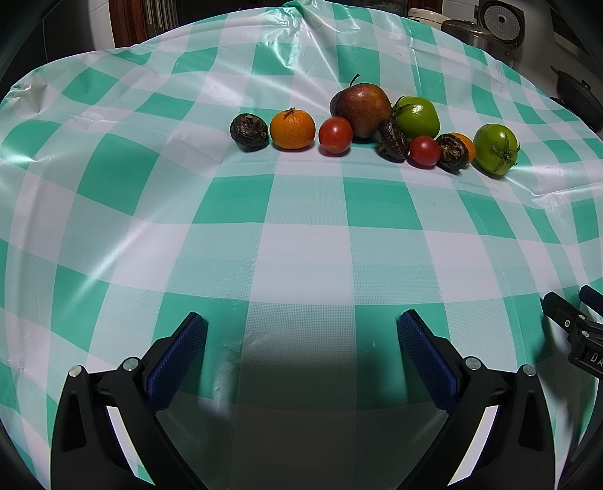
How far back from the lens is the spot at [429, 198] (cm)? Return JSON.
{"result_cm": 17.5}
What's the camera's distance to the spot at [245, 414] (cm)? Return JSON.
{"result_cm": 8.7}
the depth at the spot at [141, 203] (cm)? Return JSON.
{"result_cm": 15.7}
Find the distance between the spot at [259, 238] and the spot at [245, 414]. In cm, please. Return JSON.
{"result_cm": 10.5}
Say which is nearer to the lens: the spot at [313, 321] or the spot at [177, 346]. Return JSON.
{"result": "spot at [177, 346]"}
